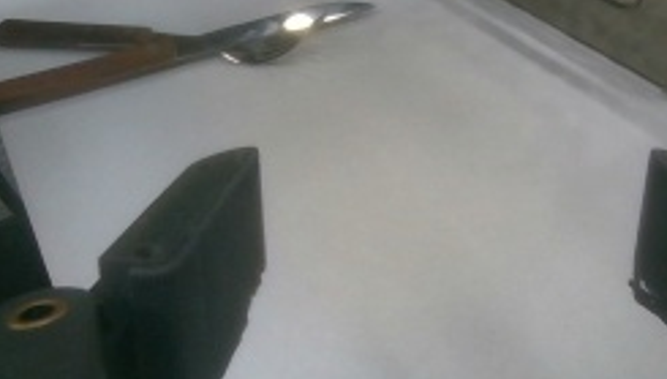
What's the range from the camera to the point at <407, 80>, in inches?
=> It's 10.9 inches away.
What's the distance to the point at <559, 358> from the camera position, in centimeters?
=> About 18.1 centimeters.
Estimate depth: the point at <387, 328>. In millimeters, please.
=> Approximately 200 millimeters.
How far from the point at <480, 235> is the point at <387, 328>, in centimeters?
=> roughly 4.8 centimeters
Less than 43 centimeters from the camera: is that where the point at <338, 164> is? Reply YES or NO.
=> YES
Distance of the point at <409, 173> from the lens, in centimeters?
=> 24.0 centimeters or so.
